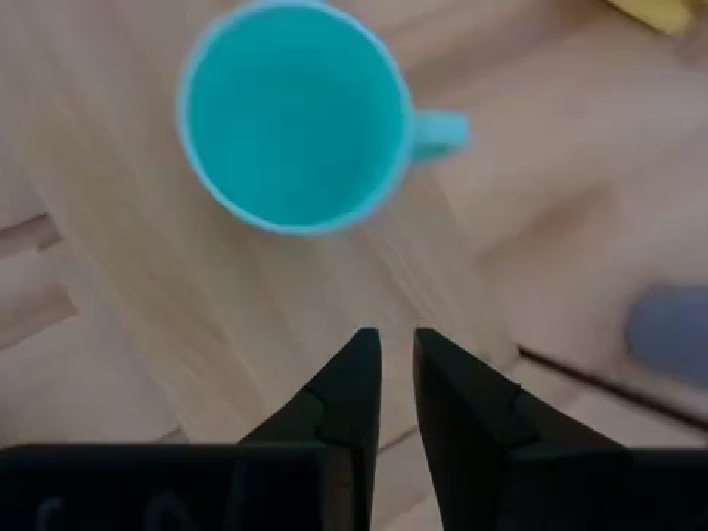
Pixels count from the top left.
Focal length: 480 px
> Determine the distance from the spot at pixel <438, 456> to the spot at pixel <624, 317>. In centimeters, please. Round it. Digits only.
36
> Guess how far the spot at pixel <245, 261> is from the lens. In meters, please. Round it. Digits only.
0.27
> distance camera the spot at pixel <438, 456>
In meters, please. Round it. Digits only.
0.08
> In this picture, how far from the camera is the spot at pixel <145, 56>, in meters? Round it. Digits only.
0.25
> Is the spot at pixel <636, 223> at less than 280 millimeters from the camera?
No.
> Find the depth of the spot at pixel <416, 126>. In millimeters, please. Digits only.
197
